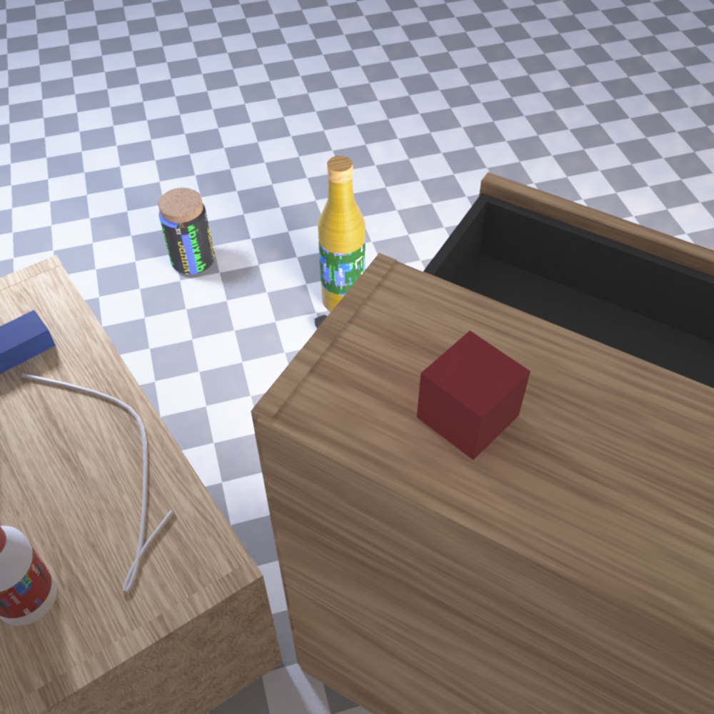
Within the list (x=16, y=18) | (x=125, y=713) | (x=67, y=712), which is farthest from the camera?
(x=16, y=18)

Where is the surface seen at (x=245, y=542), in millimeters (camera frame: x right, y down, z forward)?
(-123, 205, 901)

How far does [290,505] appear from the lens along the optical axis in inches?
21.01

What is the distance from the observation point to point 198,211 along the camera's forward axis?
1.087 metres

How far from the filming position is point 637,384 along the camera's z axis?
48.7 centimetres

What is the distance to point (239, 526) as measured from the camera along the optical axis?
0.913 m

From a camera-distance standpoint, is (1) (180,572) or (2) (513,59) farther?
(2) (513,59)

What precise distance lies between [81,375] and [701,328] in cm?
55.2

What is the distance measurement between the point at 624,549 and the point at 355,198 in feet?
3.017

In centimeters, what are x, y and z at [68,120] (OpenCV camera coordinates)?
(-49.3, -40.4, 139.4)

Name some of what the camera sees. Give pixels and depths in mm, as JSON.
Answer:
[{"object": "jar", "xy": [185, 230], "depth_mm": 1091}, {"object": "bottle", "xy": [340, 234], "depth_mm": 1000}]

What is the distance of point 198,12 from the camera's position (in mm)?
1616

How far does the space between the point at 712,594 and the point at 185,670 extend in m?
0.456

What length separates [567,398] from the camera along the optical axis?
1.576 feet

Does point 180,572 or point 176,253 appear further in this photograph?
point 176,253

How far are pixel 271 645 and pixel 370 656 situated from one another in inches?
5.52

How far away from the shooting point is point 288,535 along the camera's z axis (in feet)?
1.879

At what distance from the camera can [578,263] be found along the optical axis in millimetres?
627
